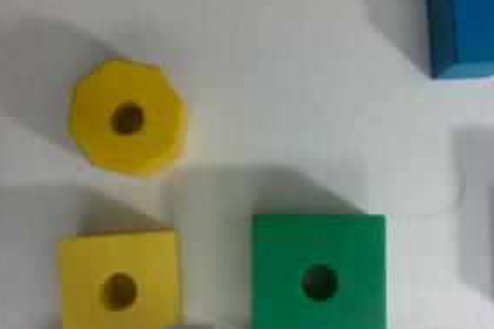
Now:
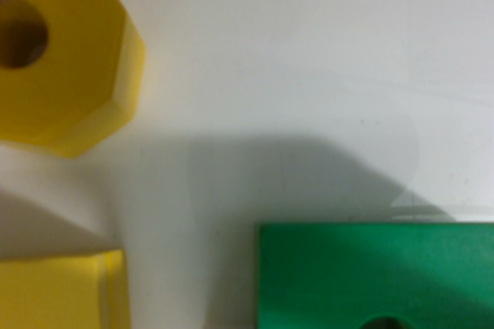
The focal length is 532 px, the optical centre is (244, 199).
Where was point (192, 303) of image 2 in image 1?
[215, 261]
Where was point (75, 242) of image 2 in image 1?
[149, 226]
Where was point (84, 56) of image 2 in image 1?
[162, 128]
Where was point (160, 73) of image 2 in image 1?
[197, 130]
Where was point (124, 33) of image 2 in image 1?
[182, 115]
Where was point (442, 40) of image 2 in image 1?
[360, 111]
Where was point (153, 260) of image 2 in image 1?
[193, 236]
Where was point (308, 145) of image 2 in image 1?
[282, 171]
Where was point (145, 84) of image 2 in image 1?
[189, 136]
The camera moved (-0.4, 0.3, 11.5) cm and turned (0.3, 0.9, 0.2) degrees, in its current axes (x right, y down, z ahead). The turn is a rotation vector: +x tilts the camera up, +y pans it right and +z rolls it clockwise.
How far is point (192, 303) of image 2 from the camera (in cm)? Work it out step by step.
In image 1: (215, 261)
Lens distortion: small
Without the rotation = (215, 261) rotated by (-0.3, -0.9, -0.2) degrees = (207, 264)
Disparity in y = 264 - 303 = -39 px
Pixels from centre = 264 - 199 = 65 px
Depth = (focal length × move down - pixels from centre × move ahead) / disparity = (532 × 0.3 - 65 × 11.5) / (-39) = (159.6 - 747.5) / (-39) = -587.9 / (-39) = 15.1 cm
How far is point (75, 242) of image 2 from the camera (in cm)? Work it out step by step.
In image 1: (149, 226)
Lens distortion: small
Without the rotation = (149, 226) rotated by (-0.3, -0.9, -0.2) degrees = (140, 229)
Disparity in x = 140 - 75 = 65 px
Pixels from centre = 140 - 244 = -104 px
Depth = (focal length × move right - pixels from centre × move ahead) / disparity = (532 × (-0.4) - (-104) × 11.5) / 65 = (-212.8 - (-1196)) / 65 = 983.2 / 65 = 15.1 cm
